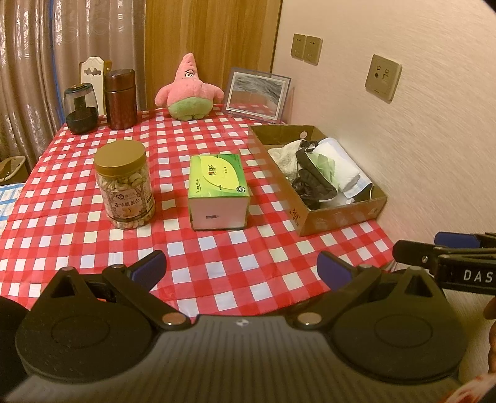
Would the gold lid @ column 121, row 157 mostly fit inside a crop of the image's left half? Format: JSON
=> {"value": "yes"}
Is the gold lid closest to the right or left edge of the photo? Format: JSON
=> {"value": "left"}
